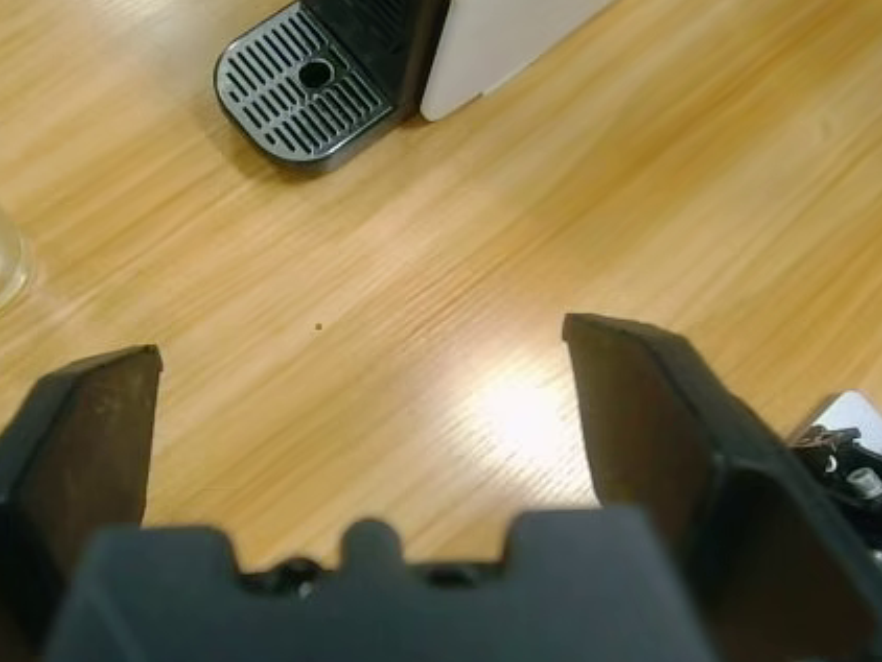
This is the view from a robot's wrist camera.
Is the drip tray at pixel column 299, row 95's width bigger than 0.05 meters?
yes
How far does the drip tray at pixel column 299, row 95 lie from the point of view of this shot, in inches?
13 inches
